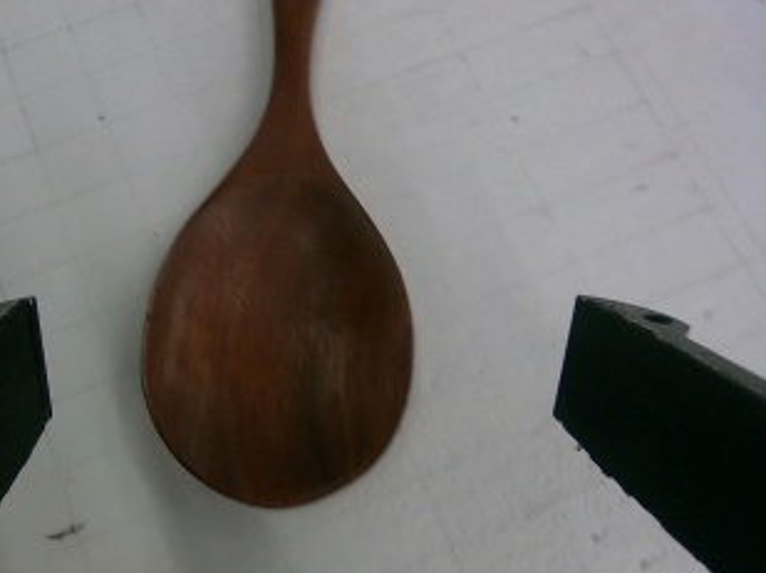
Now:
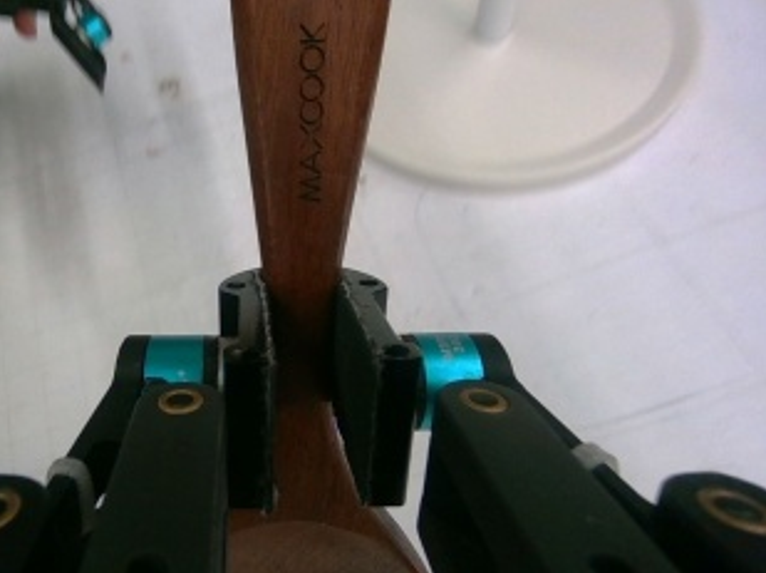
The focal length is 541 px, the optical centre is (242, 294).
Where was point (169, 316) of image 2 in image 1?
out of view
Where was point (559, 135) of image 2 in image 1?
out of view
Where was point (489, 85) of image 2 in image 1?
out of view
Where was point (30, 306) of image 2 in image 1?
out of view
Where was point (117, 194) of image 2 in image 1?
out of view
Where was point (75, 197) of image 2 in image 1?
out of view
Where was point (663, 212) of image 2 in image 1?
out of view
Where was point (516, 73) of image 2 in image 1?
out of view
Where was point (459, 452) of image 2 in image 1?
on the gripper
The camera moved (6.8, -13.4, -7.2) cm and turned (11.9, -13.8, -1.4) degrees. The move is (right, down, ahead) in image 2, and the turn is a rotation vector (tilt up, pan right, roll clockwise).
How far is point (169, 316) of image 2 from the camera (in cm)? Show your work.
Match in image 1: out of view, so can't triangulate
Estimated depth ≈ 30.0 cm
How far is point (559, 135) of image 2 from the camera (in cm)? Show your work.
Match in image 1: out of view, so can't triangulate
Estimated depth ≈ 27.8 cm
